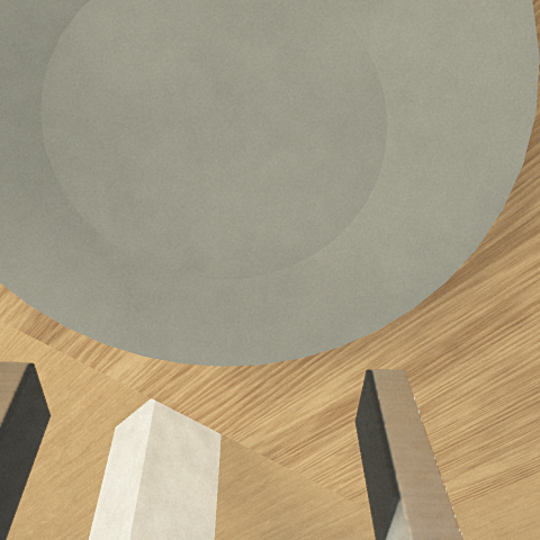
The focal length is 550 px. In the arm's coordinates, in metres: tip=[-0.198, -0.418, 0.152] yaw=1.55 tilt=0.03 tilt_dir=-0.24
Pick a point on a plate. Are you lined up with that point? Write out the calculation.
Plate: at (215, 158)
Spot straight below the gripper: (225, 160)
Offset right in the picture: about -0.004 m
Offset up in the picture: about 0.001 m
Picture right, in the arm's axes = (cos(yaw), sin(yaw)) = (cos(1.55), sin(1.55)) = (0.021, 1.000)
Picture up, in the arm's axes = (-sin(yaw), cos(yaw)) = (-1.000, 0.021)
Move = offset right * picture right + offset up * picture up = -0.004 * (0.021, 1.000) + 0.001 * (-1.000, 0.021) = (-0.001, -0.004) m
Target = tip + move = (-0.198, -0.418) + (-0.001, -0.004) = (-0.199, -0.422) m
Length of the move = sqrt((-0.001)^2 + (-0.004)^2) = 0.004 m
Lined up (within 0.02 m)? 0.004 < 0.02, so yes
